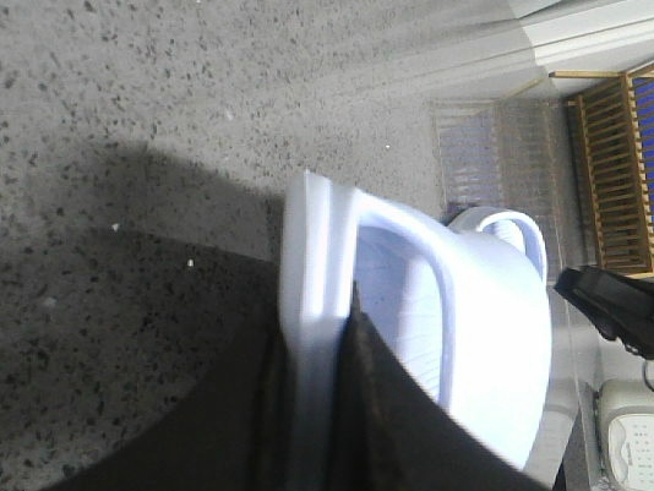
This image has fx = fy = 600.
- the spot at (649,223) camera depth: 48.8in
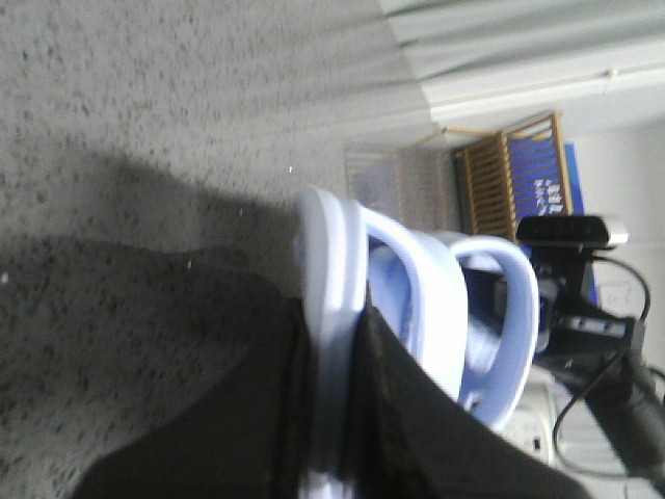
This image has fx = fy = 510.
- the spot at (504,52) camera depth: 33.7in
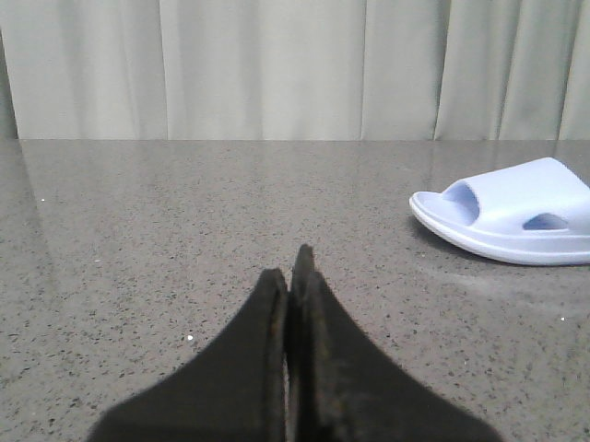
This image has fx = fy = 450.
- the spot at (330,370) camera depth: 2.9in
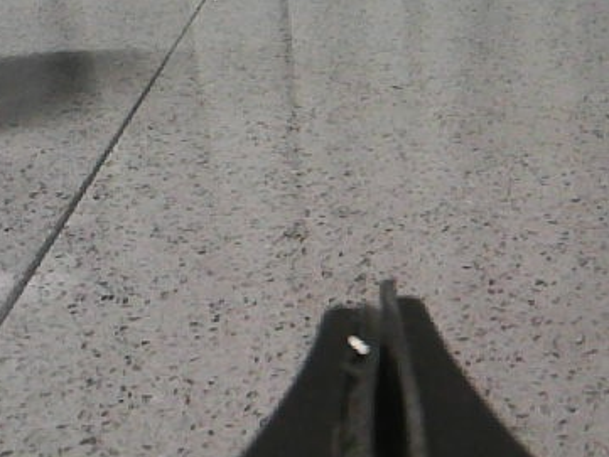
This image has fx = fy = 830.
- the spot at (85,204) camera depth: 12.6in
